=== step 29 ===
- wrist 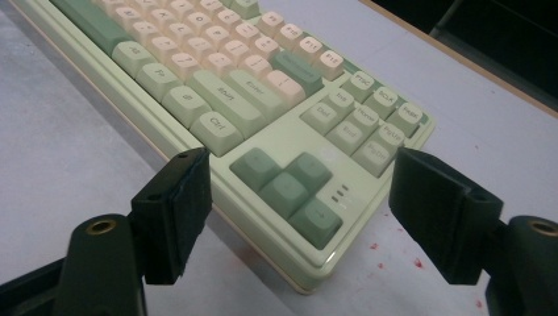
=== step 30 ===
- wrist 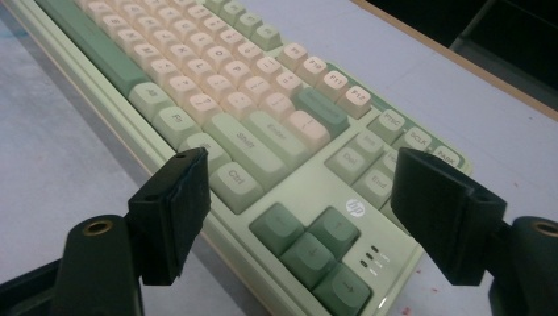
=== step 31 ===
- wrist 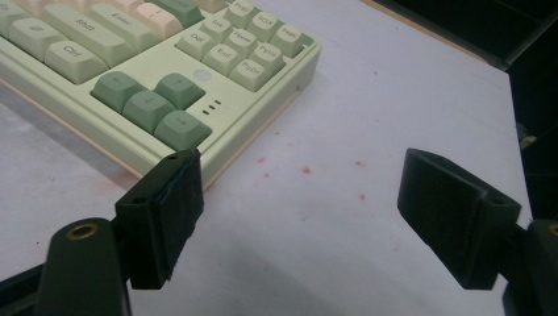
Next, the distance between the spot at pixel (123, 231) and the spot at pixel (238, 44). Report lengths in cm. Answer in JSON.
{"value_cm": 14}

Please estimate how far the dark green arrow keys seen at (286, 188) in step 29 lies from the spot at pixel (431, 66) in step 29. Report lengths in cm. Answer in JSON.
{"value_cm": 30}

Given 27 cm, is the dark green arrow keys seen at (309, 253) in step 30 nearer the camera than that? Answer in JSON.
{"value": true}

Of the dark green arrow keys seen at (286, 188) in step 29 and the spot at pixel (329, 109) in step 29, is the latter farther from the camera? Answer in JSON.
{"value": true}

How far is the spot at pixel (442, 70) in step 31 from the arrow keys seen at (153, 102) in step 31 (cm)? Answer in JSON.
{"value_cm": 32}

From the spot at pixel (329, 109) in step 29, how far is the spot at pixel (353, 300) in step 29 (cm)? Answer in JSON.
{"value_cm": 10}

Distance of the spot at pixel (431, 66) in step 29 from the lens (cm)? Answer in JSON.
{"value_cm": 34}

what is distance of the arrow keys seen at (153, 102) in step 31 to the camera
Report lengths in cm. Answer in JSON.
{"value_cm": 13}

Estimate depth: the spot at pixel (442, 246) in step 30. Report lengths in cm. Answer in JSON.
{"value_cm": 8}

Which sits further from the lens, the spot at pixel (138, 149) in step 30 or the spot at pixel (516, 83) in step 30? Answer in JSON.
{"value": "spot at pixel (516, 83) in step 30"}

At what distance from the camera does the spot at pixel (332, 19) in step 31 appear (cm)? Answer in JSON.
{"value_cm": 33}

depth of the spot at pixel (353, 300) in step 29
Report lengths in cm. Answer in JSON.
{"value_cm": 14}

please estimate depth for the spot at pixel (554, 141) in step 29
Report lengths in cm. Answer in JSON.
{"value_cm": 30}

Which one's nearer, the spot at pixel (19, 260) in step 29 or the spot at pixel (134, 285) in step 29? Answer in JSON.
{"value": "spot at pixel (134, 285) in step 29"}

